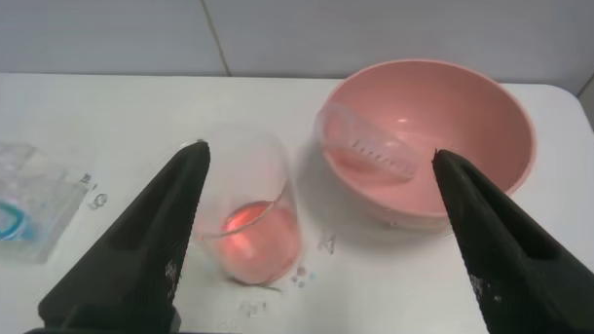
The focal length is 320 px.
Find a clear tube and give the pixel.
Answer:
(369,150)

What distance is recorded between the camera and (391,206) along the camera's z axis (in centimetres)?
19.4

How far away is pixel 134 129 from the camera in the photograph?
37.2 centimetres

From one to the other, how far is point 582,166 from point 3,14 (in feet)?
2.149

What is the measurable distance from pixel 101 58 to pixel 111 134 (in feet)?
0.413

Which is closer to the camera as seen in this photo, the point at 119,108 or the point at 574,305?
the point at 574,305

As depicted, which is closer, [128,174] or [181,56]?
[128,174]

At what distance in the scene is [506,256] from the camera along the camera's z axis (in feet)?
0.258

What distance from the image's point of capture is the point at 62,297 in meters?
0.065

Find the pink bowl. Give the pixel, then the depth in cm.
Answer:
(492, 118), 25.1 cm

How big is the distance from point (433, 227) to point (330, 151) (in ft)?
0.289

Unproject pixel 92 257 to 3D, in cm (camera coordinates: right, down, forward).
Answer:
(-4.8, 2.1, 7.3)

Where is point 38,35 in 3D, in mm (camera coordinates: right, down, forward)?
(-336, -171, 406)

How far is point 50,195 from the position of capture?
0.313 metres

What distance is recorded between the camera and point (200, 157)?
114mm

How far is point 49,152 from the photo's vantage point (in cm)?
36.7

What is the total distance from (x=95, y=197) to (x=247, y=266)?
8.14 inches

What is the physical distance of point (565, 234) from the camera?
24.7 cm
